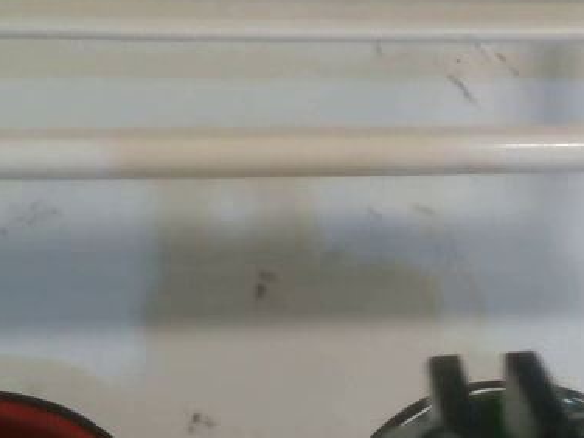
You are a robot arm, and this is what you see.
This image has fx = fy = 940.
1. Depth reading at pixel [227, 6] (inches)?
13.0 inches.
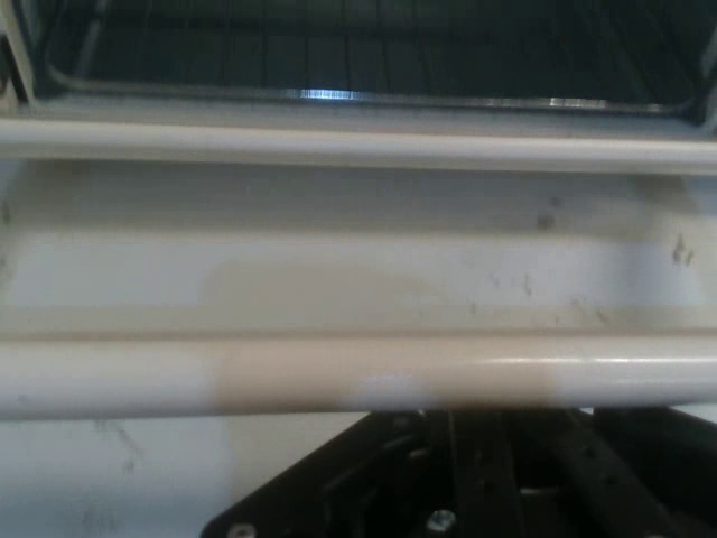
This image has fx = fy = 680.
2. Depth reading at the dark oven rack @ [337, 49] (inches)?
19.2 inches.
